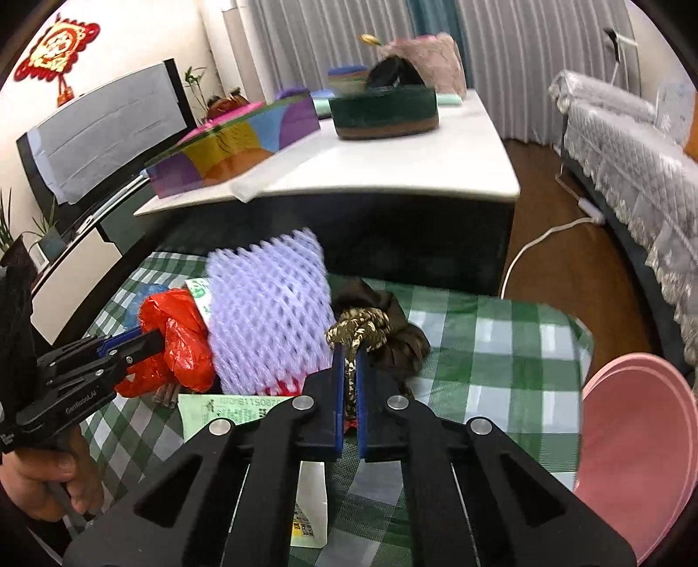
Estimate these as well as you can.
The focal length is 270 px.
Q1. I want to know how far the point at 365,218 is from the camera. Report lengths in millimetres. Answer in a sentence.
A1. The depth of the point at 365,218 is 207 millimetres.

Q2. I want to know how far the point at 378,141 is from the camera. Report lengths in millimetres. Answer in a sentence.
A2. The depth of the point at 378,141 is 274 millimetres.

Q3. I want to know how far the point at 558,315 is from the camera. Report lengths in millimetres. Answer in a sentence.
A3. The depth of the point at 558,315 is 180 millimetres.

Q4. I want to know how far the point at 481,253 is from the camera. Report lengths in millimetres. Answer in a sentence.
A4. The depth of the point at 481,253 is 186 millimetres.

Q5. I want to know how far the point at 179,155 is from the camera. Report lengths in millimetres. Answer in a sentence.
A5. The depth of the point at 179,155 is 280 millimetres.

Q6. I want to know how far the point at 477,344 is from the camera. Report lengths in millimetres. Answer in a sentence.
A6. The depth of the point at 477,344 is 185 millimetres.

